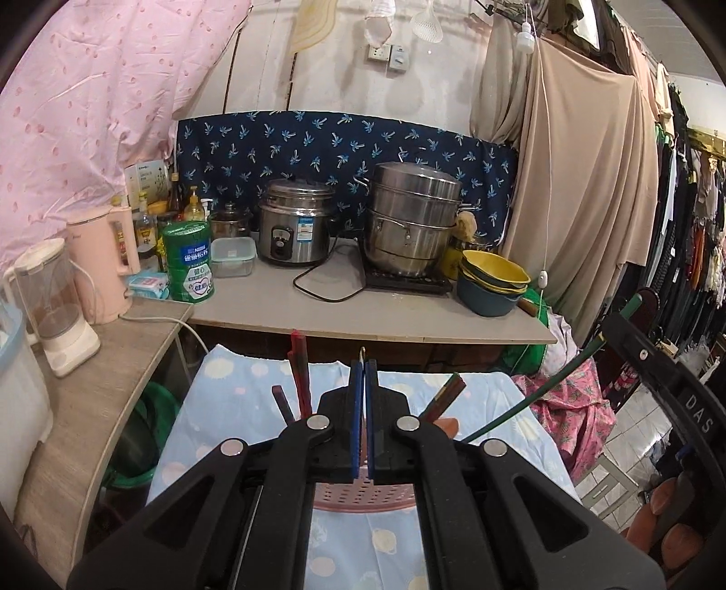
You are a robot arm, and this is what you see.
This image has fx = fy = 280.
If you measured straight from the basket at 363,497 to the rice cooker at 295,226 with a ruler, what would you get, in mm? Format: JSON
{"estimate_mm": 720}
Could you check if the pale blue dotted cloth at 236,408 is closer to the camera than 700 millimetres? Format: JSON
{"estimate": true}
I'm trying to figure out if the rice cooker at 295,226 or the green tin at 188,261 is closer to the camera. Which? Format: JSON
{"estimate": "green tin"}
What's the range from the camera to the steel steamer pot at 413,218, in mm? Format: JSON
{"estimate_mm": 743}
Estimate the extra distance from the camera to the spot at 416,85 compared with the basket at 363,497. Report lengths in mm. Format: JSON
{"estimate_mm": 665}
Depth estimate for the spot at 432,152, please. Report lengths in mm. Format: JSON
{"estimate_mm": 987}
